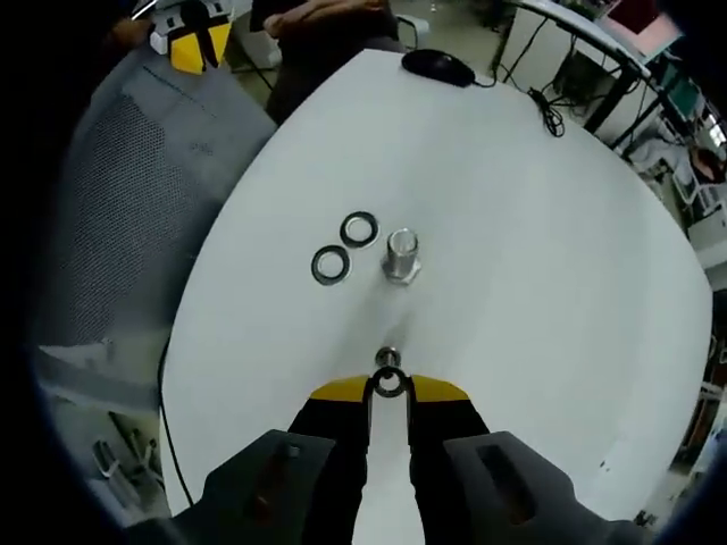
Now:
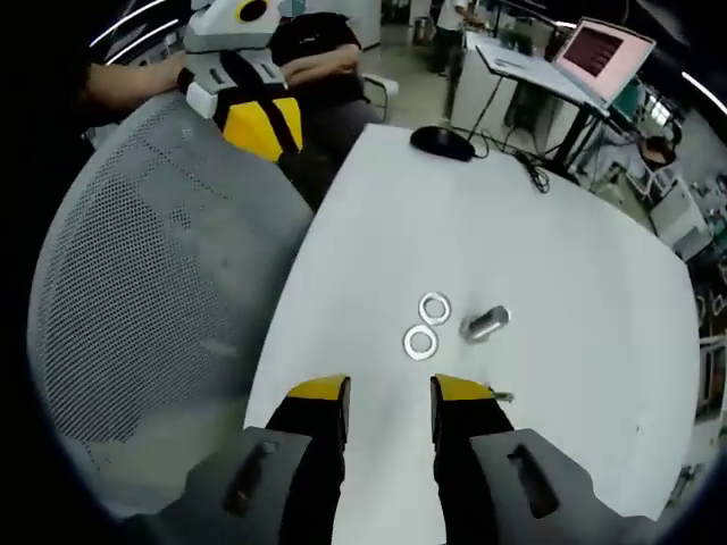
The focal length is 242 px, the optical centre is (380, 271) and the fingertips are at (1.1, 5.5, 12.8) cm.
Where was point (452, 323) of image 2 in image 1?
[374, 248]
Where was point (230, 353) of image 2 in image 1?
[166, 259]
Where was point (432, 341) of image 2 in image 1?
[345, 265]
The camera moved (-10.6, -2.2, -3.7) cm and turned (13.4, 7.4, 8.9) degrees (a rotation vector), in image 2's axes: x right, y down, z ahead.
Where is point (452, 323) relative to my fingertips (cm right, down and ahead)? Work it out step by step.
In image 1: (374, 248)
Lens distortion: small
Without the rotation = (374, 248) rotated by (-13.4, -7.4, -8.9) degrees = (343, 309)
Disparity in x = 343 - 452 = -109 px
Pixels from centre = 343 - 380 = -37 px
Depth = (focal length · move right - pixels from centre · move ahead) / disparity = (242 · (-10.6) - (-37) · (-3.7)) / (-109) = (-2565.2 - 136.9) / (-109) = -2702.1 / (-109) = 24.8 cm
Right of the camera ≈ 7.8 cm
Down from the camera ≈ 5.6 cm
From the fingertips = (right, down, depth) - fingertips = (7.8, 5.6, 24.8) - (1.1, 5.5, 12.8) = (6.7, 0.1, 12.0) cm
Is that point where the fingertips would close? no
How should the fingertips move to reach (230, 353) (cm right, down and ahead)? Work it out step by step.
In image 1: (166, 259)
Lens distortion: too large to triangulate
Estimated depth ≈ 21.6 cm
Right of the camera ≈ -16.5 cm
Down from the camera ≈ 9.0 cm
From the fingertips = (right, down, depth) - fingertips = (-16.5, 9.0, 21.6) - (1.1, 5.5, 12.8) = (-17.6, 3.5, 8.8) cm
Is that point where the fingertips would close? no
